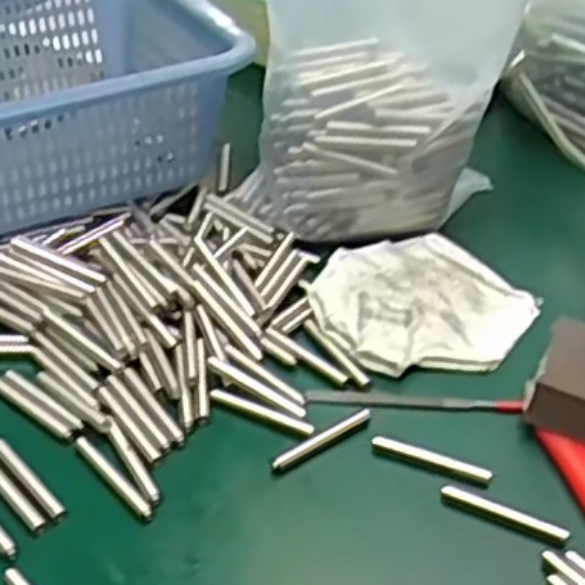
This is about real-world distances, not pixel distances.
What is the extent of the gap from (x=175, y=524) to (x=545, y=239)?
14.87 inches

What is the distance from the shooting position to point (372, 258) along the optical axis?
57.5 cm

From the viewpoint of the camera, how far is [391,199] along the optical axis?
56.7cm

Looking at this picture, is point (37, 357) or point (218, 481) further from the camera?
point (37, 357)

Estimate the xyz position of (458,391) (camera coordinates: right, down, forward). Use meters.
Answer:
(0.087, 0.052, 0.509)

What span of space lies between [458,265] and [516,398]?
0.11 meters

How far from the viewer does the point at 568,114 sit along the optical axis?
670 mm

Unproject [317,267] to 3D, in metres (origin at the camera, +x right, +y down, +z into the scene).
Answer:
(0.015, -0.015, 0.574)

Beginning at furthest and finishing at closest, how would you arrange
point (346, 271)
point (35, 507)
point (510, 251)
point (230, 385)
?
point (510, 251)
point (346, 271)
point (230, 385)
point (35, 507)

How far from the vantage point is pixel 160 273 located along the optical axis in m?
0.54

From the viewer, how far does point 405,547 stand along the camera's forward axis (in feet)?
1.42

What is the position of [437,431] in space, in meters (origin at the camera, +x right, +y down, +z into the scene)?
(0.073, 0.070, 0.485)

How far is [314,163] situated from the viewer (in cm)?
56.7

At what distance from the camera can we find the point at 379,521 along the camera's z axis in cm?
44.5

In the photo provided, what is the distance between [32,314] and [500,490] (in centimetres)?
26.6

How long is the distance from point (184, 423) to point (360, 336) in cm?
10.7

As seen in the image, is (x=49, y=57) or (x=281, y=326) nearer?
(x=281, y=326)

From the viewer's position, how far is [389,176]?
0.55 m

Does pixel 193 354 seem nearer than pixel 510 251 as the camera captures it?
Yes

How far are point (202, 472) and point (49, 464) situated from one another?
7.4 cm

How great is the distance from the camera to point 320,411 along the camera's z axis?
1.635 feet

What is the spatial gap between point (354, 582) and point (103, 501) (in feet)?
0.40

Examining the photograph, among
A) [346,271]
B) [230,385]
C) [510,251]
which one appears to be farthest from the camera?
[510,251]
